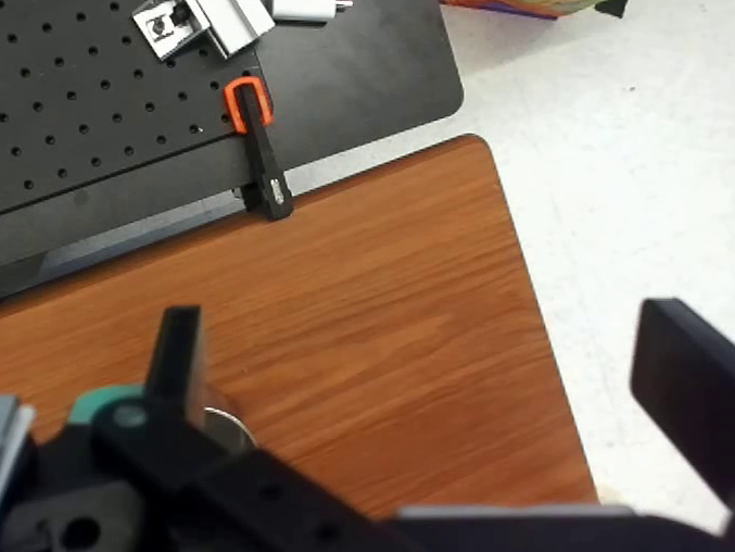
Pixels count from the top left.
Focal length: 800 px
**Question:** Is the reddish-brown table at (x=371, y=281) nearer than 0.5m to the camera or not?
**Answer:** No.

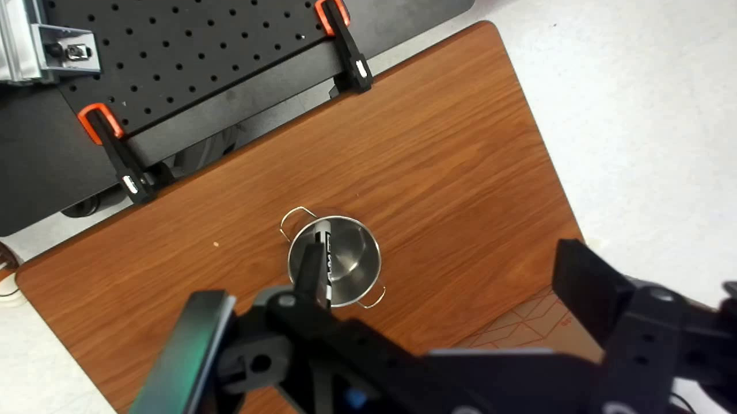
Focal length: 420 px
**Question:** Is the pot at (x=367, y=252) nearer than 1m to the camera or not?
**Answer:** Yes.

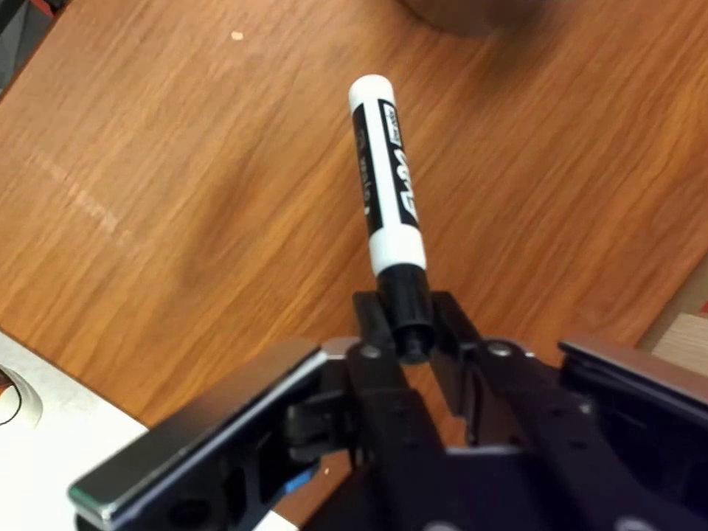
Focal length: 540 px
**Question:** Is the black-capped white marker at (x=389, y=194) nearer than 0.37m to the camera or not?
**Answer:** Yes.

